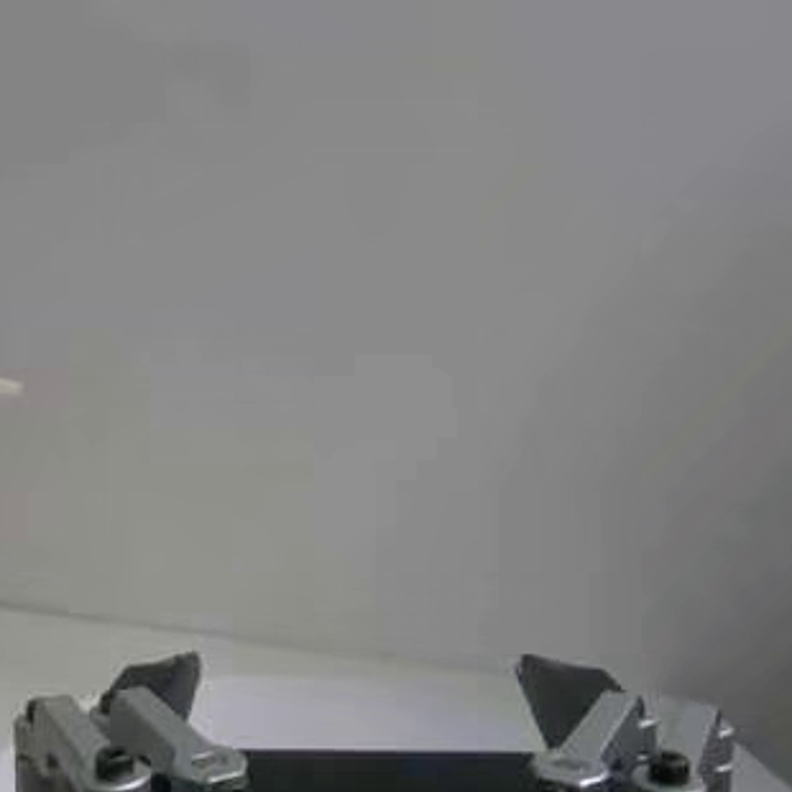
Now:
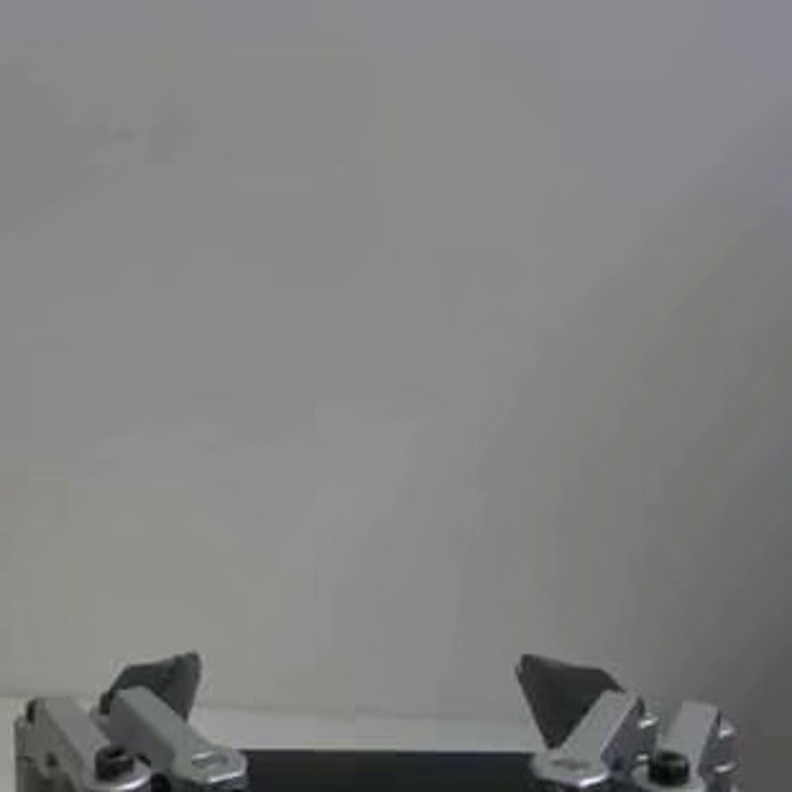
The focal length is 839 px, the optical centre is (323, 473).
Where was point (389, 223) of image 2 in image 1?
[447, 168]
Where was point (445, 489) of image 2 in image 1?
[484, 439]
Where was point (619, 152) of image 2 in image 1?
[689, 107]
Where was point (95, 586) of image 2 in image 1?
[134, 510]
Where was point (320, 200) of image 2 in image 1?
[380, 141]
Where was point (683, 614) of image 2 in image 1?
[714, 582]
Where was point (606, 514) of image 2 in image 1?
[644, 476]
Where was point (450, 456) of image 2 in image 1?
[492, 406]
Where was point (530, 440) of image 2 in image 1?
[573, 396]
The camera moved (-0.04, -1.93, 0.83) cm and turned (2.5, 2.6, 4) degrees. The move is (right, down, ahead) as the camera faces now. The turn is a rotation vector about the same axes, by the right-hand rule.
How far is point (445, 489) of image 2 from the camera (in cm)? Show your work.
Match in image 1: (484, 439)
Lens distortion: small
With the camera's turn undone = (484, 439) rotated by (-2.5, -2.6, -4) degrees = (443, 466)
Disparity in y = 466 - 489 = -23 px
Pixels from centre = 466 - 473 = -7 px
Depth = (focal length * move down - pixels from centre * move ahead) / disparity = (839 * (-1.93) - (-7) * 0.83) / (-23) = (-1619.27 - (-5.81)) / (-23) = -1613.46 / (-23) = 70.2 cm
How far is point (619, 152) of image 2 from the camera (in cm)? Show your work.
Match in image 1: (689, 107)
Lens distortion: small
With the camera's turn undone = (689, 107) rotated by (-2.5, -2.6, -4) degrees = (614, 133)
Disparity in y = 133 - 152 = -19 px
Pixels from centre = 133 - 473 = -340 px
Depth = (focal length * move down - pixels from centre * move ahead) / disparity = (839 * (-1.93) - (-340) * 0.83) / (-19) = (-1619.27 - (-282.2)) / (-19) = -1337.07 / (-19) = 70.4 cm
